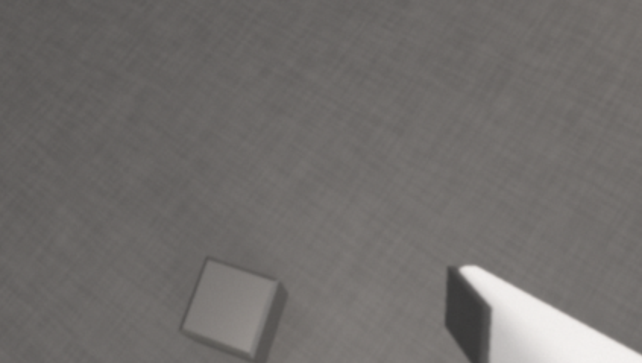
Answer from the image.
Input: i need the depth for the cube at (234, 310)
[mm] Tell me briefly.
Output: The camera is 189 mm from the cube at (234, 310).
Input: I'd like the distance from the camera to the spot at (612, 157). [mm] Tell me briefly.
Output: Close to 218 mm.
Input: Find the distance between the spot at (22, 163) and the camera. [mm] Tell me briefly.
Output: Looks like 234 mm.
